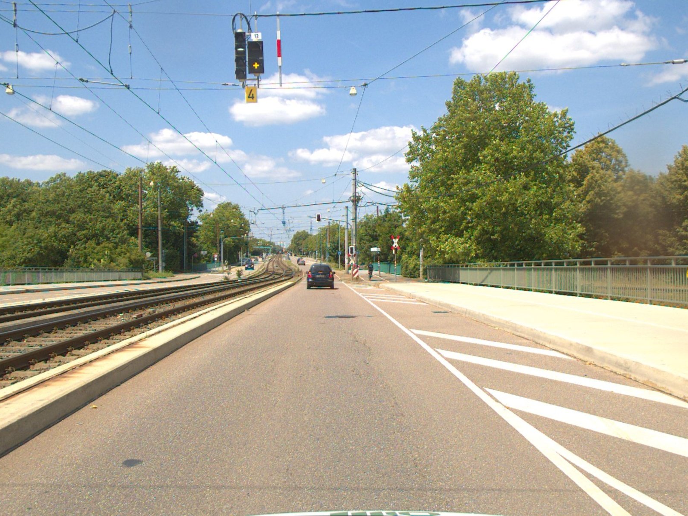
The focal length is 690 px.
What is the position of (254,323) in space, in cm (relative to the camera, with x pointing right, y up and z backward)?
(-214, -149, -1661)

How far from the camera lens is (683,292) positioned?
16775mm

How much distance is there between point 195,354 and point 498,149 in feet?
138

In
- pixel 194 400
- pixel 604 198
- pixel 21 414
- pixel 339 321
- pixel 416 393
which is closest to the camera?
pixel 21 414

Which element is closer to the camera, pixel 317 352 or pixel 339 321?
pixel 317 352

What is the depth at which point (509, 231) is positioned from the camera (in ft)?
145

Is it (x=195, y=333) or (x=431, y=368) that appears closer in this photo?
(x=431, y=368)

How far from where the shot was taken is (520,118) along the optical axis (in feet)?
155

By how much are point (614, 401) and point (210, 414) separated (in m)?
4.30

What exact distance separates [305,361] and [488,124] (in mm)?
39562

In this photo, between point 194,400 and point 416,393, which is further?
point 416,393

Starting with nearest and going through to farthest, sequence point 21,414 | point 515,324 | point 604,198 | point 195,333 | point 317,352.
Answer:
point 21,414 < point 317,352 < point 195,333 < point 515,324 < point 604,198

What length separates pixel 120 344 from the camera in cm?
1067

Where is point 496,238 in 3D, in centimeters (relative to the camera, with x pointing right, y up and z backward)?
(1011, 122, -4588)

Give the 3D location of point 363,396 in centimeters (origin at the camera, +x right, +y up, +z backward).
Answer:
(22, -146, -774)

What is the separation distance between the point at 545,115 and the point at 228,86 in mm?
37005

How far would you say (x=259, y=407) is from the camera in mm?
7058

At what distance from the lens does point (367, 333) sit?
14.5 metres

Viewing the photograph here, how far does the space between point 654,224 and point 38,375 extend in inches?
2287

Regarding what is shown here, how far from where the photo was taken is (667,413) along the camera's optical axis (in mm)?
6962

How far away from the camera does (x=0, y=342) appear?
11.6 m

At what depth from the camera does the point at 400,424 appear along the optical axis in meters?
6.47

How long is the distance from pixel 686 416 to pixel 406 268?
229 feet
